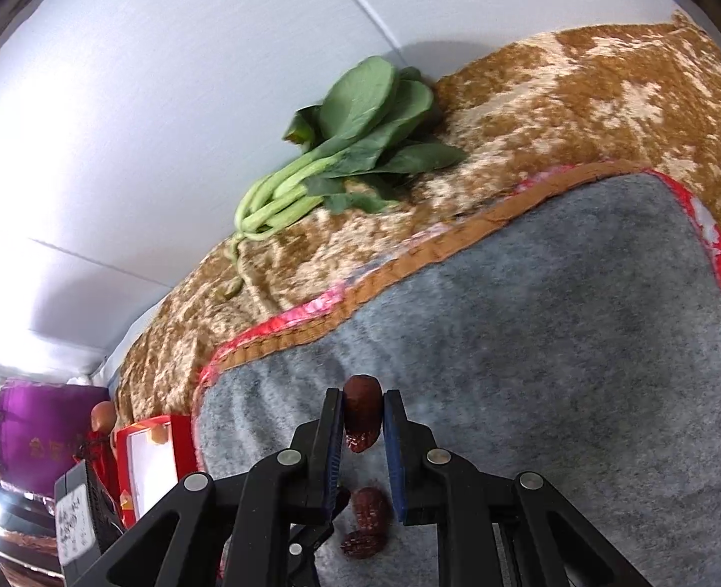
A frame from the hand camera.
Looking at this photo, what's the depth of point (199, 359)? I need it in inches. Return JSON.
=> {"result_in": 10.2}
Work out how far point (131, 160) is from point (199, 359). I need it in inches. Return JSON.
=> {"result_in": 7.7}
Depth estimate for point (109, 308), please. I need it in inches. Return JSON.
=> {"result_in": 14.9}
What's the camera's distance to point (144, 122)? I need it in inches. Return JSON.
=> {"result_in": 6.3}
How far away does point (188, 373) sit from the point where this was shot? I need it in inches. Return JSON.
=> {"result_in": 10.4}
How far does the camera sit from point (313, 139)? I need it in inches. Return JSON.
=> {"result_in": 7.8}
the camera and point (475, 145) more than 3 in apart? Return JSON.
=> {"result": true}
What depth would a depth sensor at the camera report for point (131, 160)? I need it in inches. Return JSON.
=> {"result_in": 7.3}
